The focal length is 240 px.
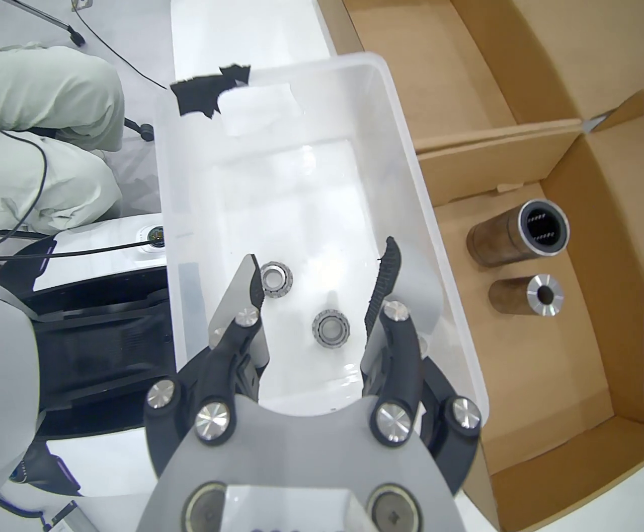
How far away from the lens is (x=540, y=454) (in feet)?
0.729

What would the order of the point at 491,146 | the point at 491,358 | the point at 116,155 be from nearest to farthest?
the point at 491,146 → the point at 491,358 → the point at 116,155

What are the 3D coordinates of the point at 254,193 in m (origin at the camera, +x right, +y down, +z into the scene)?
(-0.069, -0.070, 0.276)

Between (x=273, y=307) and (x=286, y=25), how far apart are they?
1.251 ft

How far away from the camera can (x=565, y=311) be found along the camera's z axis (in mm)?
248

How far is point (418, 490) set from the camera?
4.7cm

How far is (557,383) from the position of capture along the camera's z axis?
235mm

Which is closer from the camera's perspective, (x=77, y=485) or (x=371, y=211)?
(x=371, y=211)

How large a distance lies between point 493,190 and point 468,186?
0.159 feet

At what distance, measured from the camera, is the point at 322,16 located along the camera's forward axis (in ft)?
1.041

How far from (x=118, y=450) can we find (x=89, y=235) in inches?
17.54

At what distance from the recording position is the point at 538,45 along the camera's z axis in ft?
0.777

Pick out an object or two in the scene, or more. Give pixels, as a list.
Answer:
- clear plastic bin (402, 151)

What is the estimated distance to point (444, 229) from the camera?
10.44 inches

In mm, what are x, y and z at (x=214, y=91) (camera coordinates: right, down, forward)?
(-84, -135, 195)

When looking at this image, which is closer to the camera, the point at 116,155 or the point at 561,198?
the point at 561,198

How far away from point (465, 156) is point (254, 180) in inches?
8.60

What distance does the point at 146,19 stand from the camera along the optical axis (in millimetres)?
1034
